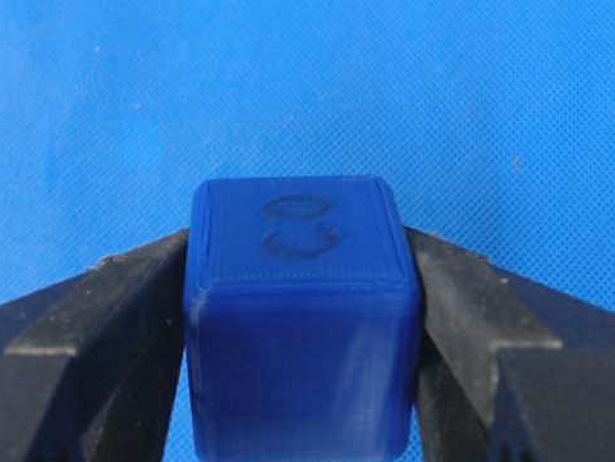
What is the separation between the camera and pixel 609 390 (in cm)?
8.0

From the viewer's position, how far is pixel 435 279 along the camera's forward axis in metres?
0.120

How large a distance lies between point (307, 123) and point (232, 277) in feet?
0.340

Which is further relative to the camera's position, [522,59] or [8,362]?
[522,59]

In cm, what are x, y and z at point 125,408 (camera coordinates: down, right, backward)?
(2.6, -2.7, -12.2)

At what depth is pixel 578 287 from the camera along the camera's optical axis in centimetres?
20.3

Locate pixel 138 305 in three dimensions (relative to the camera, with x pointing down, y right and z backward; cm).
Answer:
(1.0, -2.3, -11.4)

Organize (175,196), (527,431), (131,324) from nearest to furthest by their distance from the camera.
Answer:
1. (527,431)
2. (131,324)
3. (175,196)

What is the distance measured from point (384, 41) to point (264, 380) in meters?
0.124

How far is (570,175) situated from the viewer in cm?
20.9

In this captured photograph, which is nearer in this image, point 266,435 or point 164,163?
point 266,435

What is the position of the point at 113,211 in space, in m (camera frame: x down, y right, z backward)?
(-0.005, -0.049, -0.209)

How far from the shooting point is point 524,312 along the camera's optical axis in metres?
0.101

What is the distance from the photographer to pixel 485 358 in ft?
0.314

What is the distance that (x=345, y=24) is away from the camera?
22.0cm

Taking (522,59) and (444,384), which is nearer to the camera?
(444,384)

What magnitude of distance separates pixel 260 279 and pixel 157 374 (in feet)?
0.093

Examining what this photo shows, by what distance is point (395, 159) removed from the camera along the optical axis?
0.692 feet

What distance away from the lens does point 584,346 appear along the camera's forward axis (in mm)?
89

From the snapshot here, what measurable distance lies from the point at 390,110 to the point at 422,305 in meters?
0.100

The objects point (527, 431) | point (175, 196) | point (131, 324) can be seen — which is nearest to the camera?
point (527, 431)

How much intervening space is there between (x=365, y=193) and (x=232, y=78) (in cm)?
9.0

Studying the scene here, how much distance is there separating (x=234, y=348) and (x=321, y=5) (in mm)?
130
